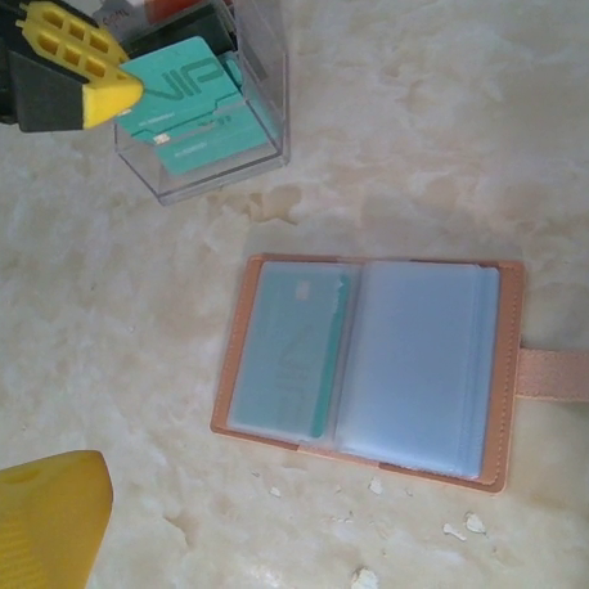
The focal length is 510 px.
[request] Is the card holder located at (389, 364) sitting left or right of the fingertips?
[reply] From what I can see, right.
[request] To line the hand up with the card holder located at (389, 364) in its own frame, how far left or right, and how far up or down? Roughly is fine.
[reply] It's 2 centimeters right and 7 centimeters down in the gripper's frame.
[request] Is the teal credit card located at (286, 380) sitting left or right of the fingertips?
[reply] From what I can see, left.
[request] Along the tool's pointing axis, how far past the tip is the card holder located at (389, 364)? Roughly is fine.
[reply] Estimated 14 centimeters.
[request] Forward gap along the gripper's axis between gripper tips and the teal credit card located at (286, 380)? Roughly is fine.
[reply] Around 15 centimeters to go.
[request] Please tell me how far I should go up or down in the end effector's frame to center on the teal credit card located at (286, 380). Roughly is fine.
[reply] Shift 9 centimeters down.
